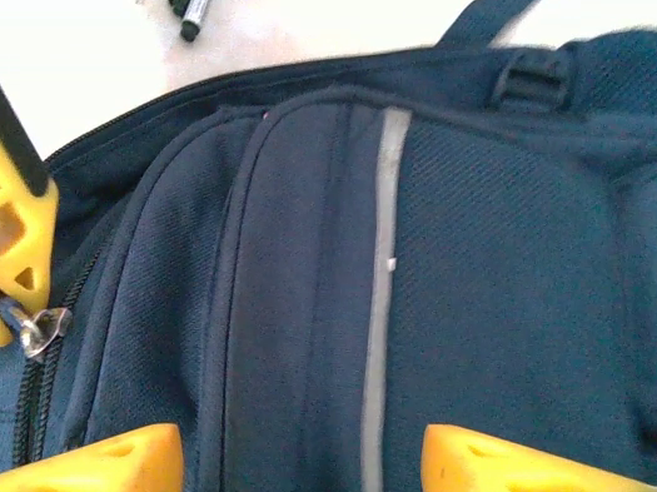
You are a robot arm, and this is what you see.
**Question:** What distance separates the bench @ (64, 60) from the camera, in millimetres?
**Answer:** 275mm.

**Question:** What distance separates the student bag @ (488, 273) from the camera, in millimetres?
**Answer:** 182mm.

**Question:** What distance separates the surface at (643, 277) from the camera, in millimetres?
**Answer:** 200mm.

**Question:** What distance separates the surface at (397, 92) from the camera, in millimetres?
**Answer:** 216mm.

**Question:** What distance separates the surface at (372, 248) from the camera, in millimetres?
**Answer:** 166mm.

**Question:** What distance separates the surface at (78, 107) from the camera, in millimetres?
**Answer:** 268mm.

